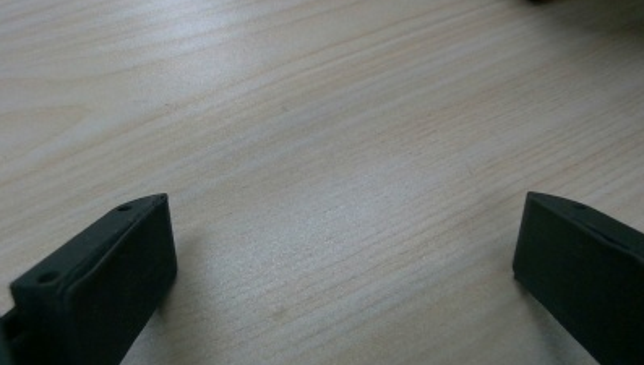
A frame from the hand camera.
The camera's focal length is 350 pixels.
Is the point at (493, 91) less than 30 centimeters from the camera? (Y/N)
Y
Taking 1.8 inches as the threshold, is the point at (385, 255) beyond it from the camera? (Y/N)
Y
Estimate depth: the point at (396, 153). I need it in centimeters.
roughly 11.5 centimeters
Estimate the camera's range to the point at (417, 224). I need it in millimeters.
roughly 105 millimeters
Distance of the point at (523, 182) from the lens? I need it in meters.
roughly 0.112 meters
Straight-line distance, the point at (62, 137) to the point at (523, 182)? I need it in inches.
roughly 5.9 inches
